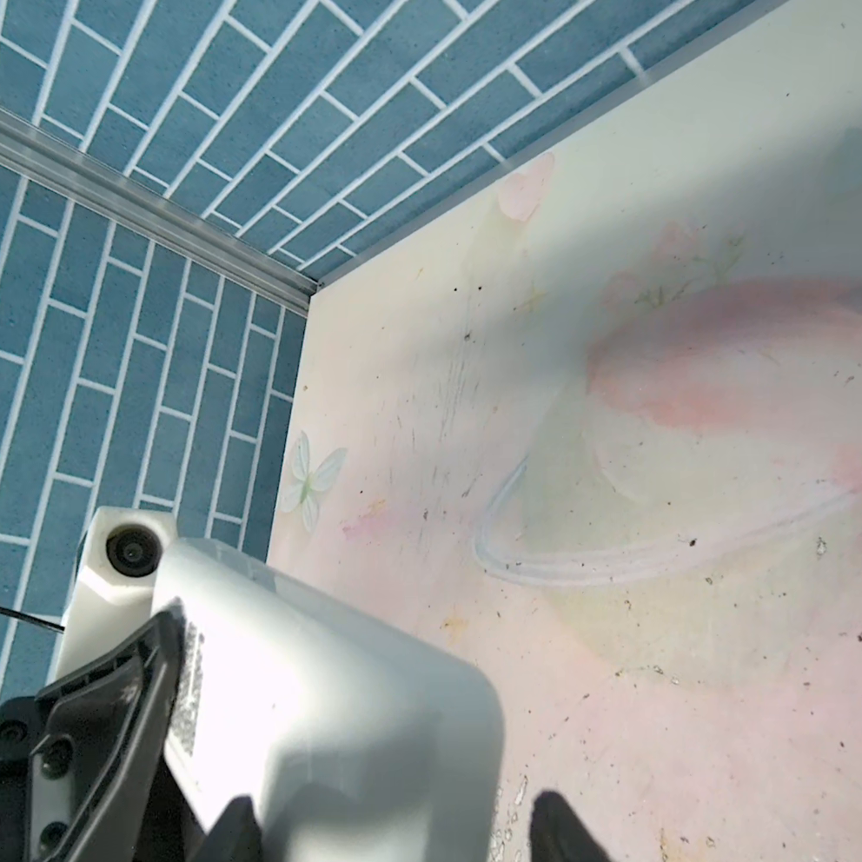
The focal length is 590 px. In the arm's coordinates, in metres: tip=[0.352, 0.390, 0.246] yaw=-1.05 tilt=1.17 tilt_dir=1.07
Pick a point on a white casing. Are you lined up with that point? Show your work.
White casing: at (331, 719)
Going straight down, the gripper lands at: (382, 825)
Gap right in the picture: about 0.010 m, ignoring height (the point only appears left of the landing spot because of the viewpoint)
Gap up in the picture: about 0.013 m
Picture right, in the arm's axes = (cos(yaw), sin(yaw)) = (cos(-1.05), sin(-1.05)) = (0.498, -0.867)
Picture up, in the arm's axes = (-sin(yaw), cos(yaw)) = (0.867, 0.498)
Move = gap right * picture right + gap up * picture up = 0.010 * (0.498, -0.867) + 0.013 * (0.867, 0.498) = (0.016, -0.002) m
New position = tip + move = (0.352, 0.390) + (0.016, -0.002) = (0.368, 0.388) m
Distance to move = sqrt(0.016^2 + (-0.002)^2) = 0.016 m
Lined up (within 0.02 m)? 0.016 < 0.02, so yes
